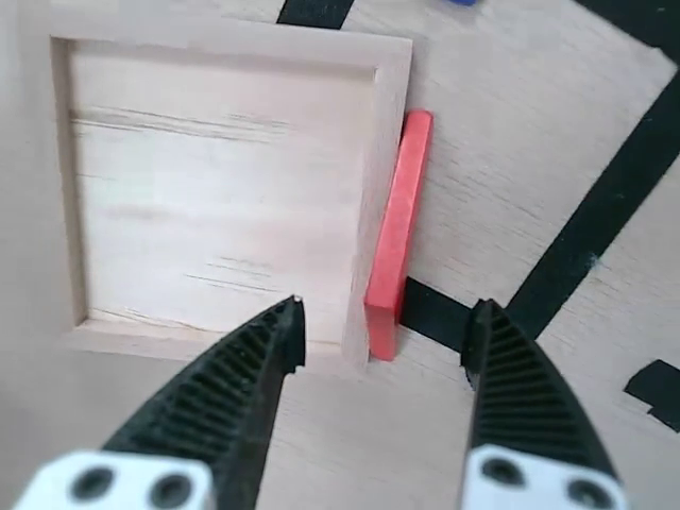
From the surface at (380, 495), how far is the square wooden tray @ (388, 128)? Report lengths in millimetres. No need to be exact.
=> distance from the surface at (380, 495) to the square wooden tray @ (388, 128) is roughly 166 mm
The square wooden tray @ (388, 128): more than 280 mm from the lens or not?
=> no
How much distance separates the camera from the surface at (380, 495)? Report lengths in millimetres. No need to be exact.
=> The camera depth at the surface at (380, 495) is 223 mm.
is the camera less than 70 mm away from the surface at (293, 308)
=> no
Can you tell how far the surface at (323, 130) is from the camera? Report lengths in millimetres. No need to be exact.
=> The camera is separated from the surface at (323, 130) by 163 mm.
